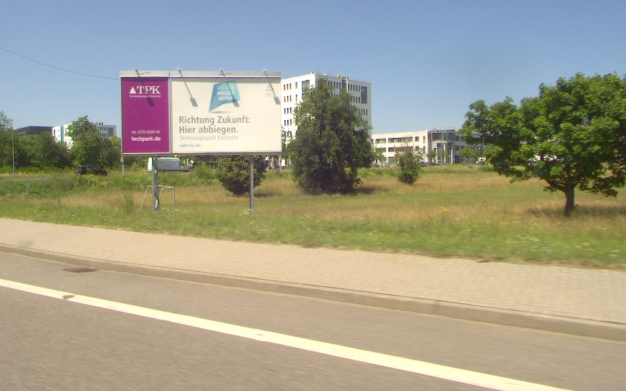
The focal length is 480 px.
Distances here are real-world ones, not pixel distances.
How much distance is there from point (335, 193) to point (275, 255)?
49.3m

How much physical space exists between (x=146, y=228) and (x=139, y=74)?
1436cm

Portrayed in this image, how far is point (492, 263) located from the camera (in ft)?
24.3

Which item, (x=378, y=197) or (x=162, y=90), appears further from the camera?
(x=378, y=197)

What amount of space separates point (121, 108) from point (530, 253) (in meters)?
20.5

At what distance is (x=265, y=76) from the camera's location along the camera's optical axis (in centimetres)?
2437

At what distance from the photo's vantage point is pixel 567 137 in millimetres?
21825

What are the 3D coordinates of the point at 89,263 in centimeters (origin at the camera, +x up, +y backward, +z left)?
(-115, -823, 392)

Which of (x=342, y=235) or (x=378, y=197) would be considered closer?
(x=342, y=235)

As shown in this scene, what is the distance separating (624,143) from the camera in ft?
72.9

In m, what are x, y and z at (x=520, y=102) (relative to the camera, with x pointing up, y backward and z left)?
(4.74, -26.54, -10.88)

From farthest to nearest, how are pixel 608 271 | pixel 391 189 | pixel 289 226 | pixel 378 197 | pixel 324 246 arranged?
pixel 391 189
pixel 378 197
pixel 289 226
pixel 324 246
pixel 608 271

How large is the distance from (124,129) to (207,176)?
4774cm

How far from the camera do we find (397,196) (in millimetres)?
54447

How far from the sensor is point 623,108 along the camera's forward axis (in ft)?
69.0

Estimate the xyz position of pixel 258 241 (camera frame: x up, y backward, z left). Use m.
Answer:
(-0.87, -9.49, 1.08)

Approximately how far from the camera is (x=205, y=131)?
24035 mm

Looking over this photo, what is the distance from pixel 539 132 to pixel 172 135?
17188 millimetres

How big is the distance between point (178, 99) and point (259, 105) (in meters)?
4.11

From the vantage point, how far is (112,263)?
26.3 ft

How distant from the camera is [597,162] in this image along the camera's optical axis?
72.2ft

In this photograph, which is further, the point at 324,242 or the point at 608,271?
the point at 324,242

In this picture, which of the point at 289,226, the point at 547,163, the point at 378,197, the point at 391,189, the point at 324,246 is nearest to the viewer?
the point at 324,246
